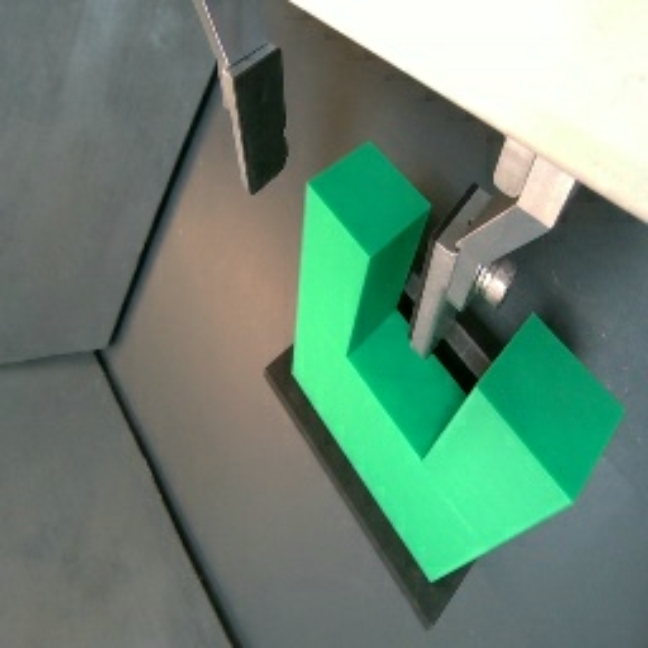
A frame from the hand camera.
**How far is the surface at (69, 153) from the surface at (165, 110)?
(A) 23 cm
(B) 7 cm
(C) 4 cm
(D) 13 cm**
(B) 7 cm

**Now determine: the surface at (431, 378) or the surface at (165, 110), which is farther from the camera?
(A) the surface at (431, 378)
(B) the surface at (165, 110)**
(B) the surface at (165, 110)

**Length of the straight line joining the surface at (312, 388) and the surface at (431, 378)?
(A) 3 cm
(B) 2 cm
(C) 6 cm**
(C) 6 cm

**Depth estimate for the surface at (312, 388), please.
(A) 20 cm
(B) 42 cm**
(A) 20 cm

